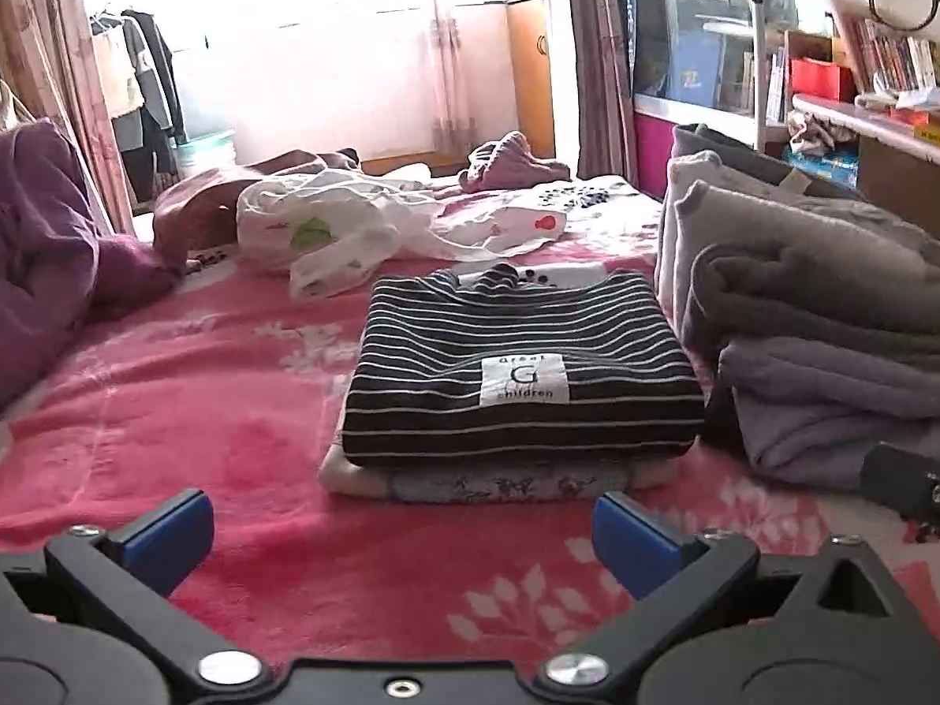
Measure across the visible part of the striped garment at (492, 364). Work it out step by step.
Physical span ≈ 19.5 cm
Endpoints: (355, 369), (686, 358)
Span in pixels = √((686 - 355)² + (369 - 358)²) = 331 px
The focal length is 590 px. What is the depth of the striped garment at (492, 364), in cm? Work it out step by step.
Distance = focal length · physical span / span in pixels = 590 · 19.5 / 331 = 34.8 cm
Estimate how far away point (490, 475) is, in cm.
32.9
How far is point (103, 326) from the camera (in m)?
0.656
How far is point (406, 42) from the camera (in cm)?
299.2
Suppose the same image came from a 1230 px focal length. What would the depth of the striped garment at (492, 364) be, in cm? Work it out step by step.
Distance = focal length · physical span / span in pixels = 1230 · 19.5 / 331 = 72.5 cm
